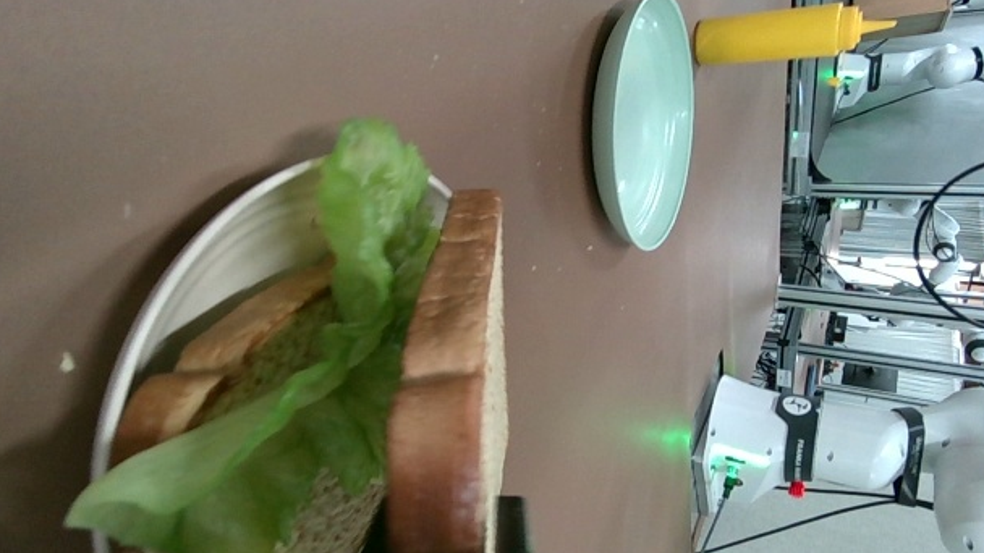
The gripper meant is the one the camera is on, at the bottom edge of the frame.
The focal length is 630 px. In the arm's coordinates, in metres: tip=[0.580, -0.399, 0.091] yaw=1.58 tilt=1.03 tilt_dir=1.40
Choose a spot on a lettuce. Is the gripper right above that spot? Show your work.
Lettuce: at (216, 493)
Where the gripper would land: (312, 479)
Offset right in the picture ~ -0.038 m
Offset up in the picture ~ 0.018 m (as if seen from straight overhead; perspective puts the point's pixel below the landing spot)
Picture right, in the arm's axes = (cos(yaw), sin(yaw)) = (cos(1.58), sin(1.58)) = (-0.009, 1.000)
Picture up, in the arm's axes = (-sin(yaw), cos(yaw)) = (-1.000, -0.009)
Move = offset right * picture right + offset up * picture up = -0.038 * (-0.009, 1.000) + 0.018 * (-1.000, -0.009) = (-0.018, -0.038) m
Target = tip + move = (0.580, -0.399) + (-0.018, -0.038) = (0.562, -0.437) m
Length of the move = sqrt((-0.018)**2 + (-0.038)**2) = 0.042 m
Lined up (within 0.02 m)? 0.042 >= 0.02, so no
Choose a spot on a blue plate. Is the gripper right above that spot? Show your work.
Blue plate: at (643, 86)
Where the gripper would land: (312, 479)
Offset right in the picture ~ 0.410 m
Offset up in the picture ~ 0.140 m
Picture right, in the arm's axes = (cos(yaw), sin(yaw)) = (cos(1.58), sin(1.58)) = (-0.009, 1.000)
Picture up, in the arm's axes = (-sin(yaw), cos(yaw)) = (-1.000, -0.009)
Move = offset right * picture right + offset up * picture up = 0.410 * (-0.009, 1.000) + 0.140 * (-1.000, -0.009) = (-0.144, 0.409) m
Target = tip + move = (0.580, -0.399) + (-0.144, 0.409) = (0.436, 0.010) m
Length of the move = sqrt((-0.144)**2 + 0.409**2) = 0.434 m
Lined up (within 0.02 m)? 0.434 >= 0.02, so no
